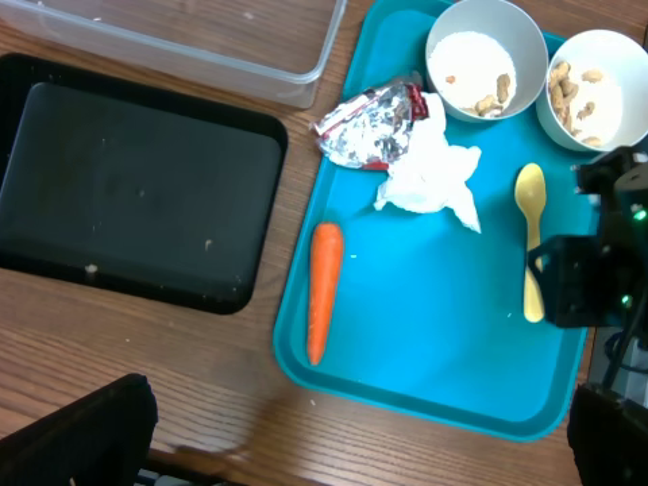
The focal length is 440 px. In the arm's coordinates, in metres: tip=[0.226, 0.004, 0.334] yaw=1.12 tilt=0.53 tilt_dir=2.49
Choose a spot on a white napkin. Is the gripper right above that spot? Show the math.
White napkin: at (425, 188)
Going straight down, the gripper lands at: (322, 300)
Gap right in the picture: about 0.095 m
Gap up in the picture: about 0.106 m
Picture right, in the arm's axes = (cos(yaw), sin(yaw)) = (cos(1.12), sin(1.12)) = (0.436, 0.900)
Picture up, in the arm's axes = (-sin(yaw), cos(yaw)) = (-0.900, 0.436)
Move = gap right * picture right + gap up * picture up = 0.095 * (0.436, 0.900) + 0.106 * (-0.900, 0.436) = (-0.054, 0.132) m
New position = tip + move = (0.226, 0.004) + (-0.054, 0.132) = (0.172, 0.136) m
Length of the move = sqrt((-0.054)^2 + 0.132^2) = 0.143 m
Lined up (within 0.02 m)? 0.143 >= 0.02, so no
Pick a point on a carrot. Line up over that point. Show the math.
Carrot: at (327, 243)
Going straight down, the gripper lands at: (322, 300)
Gap right in the picture: about 0.003 m
Gap up in the picture: about 0.053 m
Picture right, in the arm's axes = (cos(yaw), sin(yaw)) = (cos(1.12), sin(1.12)) = (0.436, 0.900)
Picture up, in the arm's axes = (-sin(yaw), cos(yaw)) = (-0.900, 0.436)
Move = gap right * picture right + gap up * picture up = 0.003 * (0.436, 0.900) + 0.053 * (-0.900, 0.436) = (-0.046, 0.026) m
New position = tip + move = (0.226, 0.004) + (-0.046, 0.026) = (0.180, 0.030) m
Length of the move = sqrt((-0.046)^2 + 0.026^2) = 0.053 m
Already lined up (within 0.02 m)? 0.053 >= 0.02, so no
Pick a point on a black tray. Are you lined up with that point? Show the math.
Black tray: at (120, 170)
Going straight down, the gripper lands at: (322, 300)
Gap right in the picture: about -0.195 m
Gap up in the picture: about 0.122 m
Picture right, in the arm's axes = (cos(yaw), sin(yaw)) = (cos(1.12), sin(1.12)) = (0.436, 0.900)
Picture up, in the arm's axes = (-sin(yaw), cos(yaw)) = (-0.900, 0.436)
Move = gap right * picture right + gap up * picture up = -0.195 * (0.436, 0.900) + 0.122 * (-0.900, 0.436) = (-0.195, -0.122) m
New position = tip + move = (0.226, 0.004) + (-0.195, -0.122) = (0.031, -0.118) m
Length of the move = sqrt((-0.195)^2 + (-0.122)^2) = 0.230 m
Lined up (within 0.02 m)? 0.230 >= 0.02, so no
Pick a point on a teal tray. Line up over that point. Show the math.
Teal tray: at (438, 355)
Going straight down, the gripper lands at: (322, 300)
Gap right in the picture: about 0.116 m
Gap up in the picture: about -0.057 m
Picture right, in the arm's axes = (cos(yaw), sin(yaw)) = (cos(1.12), sin(1.12)) = (0.436, 0.900)
Picture up, in the arm's axes = (-sin(yaw), cos(yaw)) = (-0.900, 0.436)
Move = gap right * picture right + gap up * picture up = 0.116 * (0.436, 0.900) + (-0.057) * (-0.900, 0.436) = (0.102, 0.080) m
New position = tip + move = (0.226, 0.004) + (0.102, 0.080) = (0.328, 0.084) m
Length of the move = sqrt(0.102^2 + 0.080^2) = 0.130 m
Already lined up (within 0.02 m)? 0.130 >= 0.02, so no
